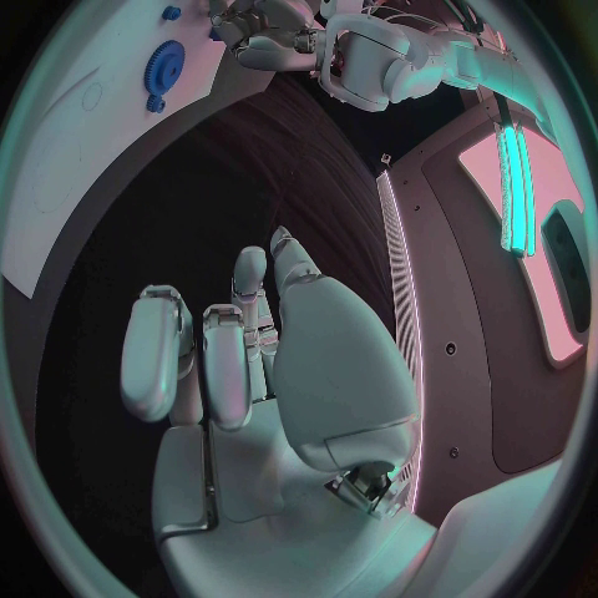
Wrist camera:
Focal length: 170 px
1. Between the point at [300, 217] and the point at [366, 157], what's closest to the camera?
the point at [300, 217]
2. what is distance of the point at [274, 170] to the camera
37.7 in
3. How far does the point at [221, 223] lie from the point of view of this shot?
27.4 in
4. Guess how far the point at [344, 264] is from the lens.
46.0 in
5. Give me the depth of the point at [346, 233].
50.4 in
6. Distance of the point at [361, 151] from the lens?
89.3 in
